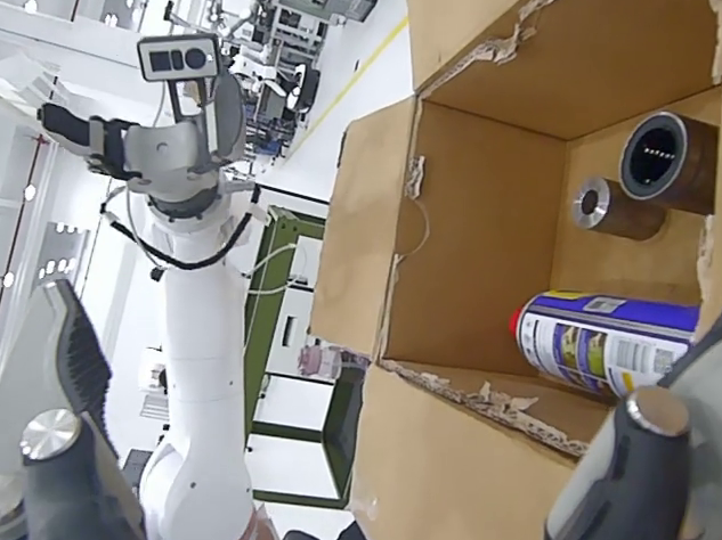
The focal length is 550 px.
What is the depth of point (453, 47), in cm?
39.3
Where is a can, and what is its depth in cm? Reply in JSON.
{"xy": [592, 343], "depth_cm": 33.0}
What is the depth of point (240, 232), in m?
0.535
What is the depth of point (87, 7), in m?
6.835
